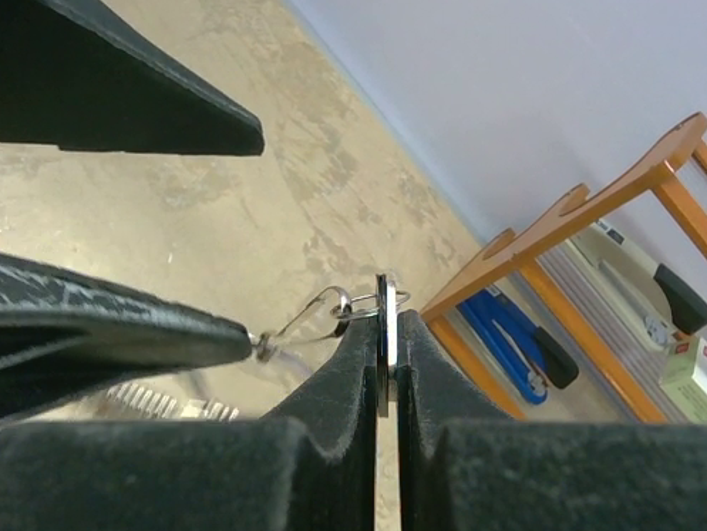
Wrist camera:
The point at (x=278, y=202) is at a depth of 0.564 meters.
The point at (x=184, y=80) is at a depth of 0.149 meters.
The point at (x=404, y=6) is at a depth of 0.636 meters.
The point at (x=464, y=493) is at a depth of 0.033 meters.
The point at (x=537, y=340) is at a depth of 0.575 meters.
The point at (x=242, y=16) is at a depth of 0.652 meters.
